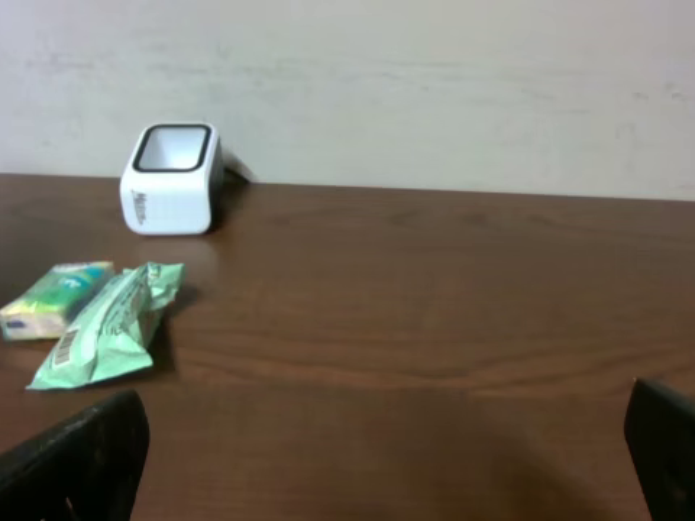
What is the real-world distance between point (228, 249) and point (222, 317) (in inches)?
4.29

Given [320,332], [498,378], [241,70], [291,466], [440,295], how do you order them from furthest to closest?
1. [241,70]
2. [440,295]
3. [320,332]
4. [498,378]
5. [291,466]

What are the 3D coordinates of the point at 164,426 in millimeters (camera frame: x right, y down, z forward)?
(-111, 101, 294)

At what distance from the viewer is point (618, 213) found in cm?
52.9

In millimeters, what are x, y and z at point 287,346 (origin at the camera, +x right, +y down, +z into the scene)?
(-44, 64, 352)

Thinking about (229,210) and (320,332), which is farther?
(229,210)

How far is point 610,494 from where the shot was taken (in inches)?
9.63

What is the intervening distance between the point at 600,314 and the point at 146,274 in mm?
360

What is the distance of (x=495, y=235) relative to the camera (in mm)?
489

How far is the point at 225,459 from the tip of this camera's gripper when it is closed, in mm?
209

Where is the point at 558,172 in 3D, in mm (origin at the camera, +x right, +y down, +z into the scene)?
(258, -107, 557)

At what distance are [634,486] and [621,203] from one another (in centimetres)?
40.8

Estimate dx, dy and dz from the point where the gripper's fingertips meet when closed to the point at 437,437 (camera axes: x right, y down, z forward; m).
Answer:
(0.049, 0.073, 0.186)

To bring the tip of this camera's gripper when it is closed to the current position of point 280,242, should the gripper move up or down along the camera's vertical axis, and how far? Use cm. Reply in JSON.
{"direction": "up", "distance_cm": 5.3}

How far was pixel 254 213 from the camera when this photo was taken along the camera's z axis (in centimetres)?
53.9

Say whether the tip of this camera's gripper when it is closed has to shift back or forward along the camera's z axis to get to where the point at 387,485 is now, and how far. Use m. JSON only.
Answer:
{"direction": "forward", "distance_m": 0.161}

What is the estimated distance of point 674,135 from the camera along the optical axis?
51.7 centimetres

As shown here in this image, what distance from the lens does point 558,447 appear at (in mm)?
270

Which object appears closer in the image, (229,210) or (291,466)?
(291,466)

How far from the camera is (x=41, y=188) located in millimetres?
601

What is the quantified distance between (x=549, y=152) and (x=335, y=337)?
1.197ft

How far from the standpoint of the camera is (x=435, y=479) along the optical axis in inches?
10.10

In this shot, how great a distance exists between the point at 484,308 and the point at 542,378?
83mm

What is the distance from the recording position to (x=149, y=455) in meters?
0.277

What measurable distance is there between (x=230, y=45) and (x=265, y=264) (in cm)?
26.1

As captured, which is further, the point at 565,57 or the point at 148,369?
the point at 565,57

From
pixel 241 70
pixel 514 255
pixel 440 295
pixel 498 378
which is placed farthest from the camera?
pixel 241 70
